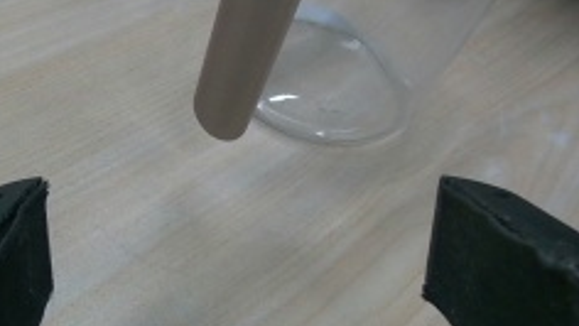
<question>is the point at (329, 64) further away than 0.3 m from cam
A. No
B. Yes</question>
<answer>A</answer>
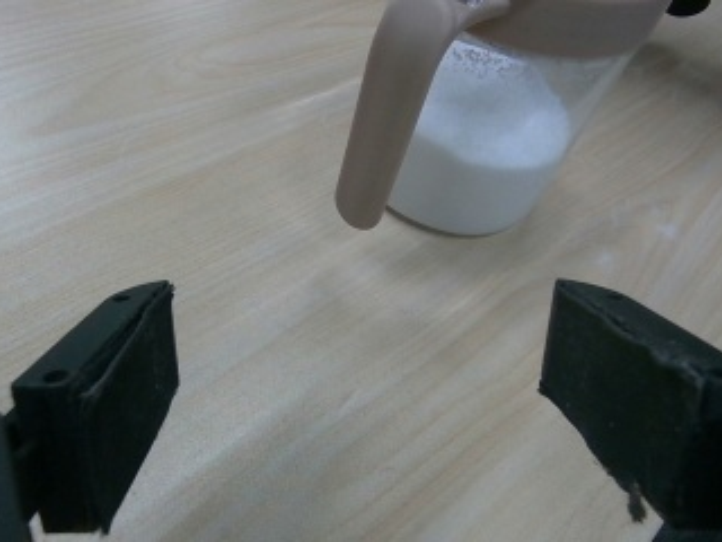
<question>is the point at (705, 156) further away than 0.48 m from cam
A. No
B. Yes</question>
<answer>A</answer>
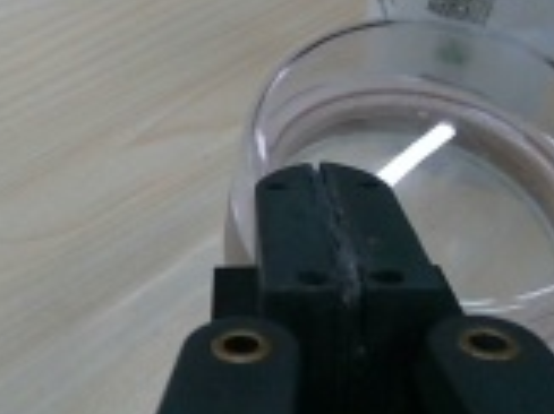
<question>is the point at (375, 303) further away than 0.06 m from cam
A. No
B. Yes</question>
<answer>B</answer>
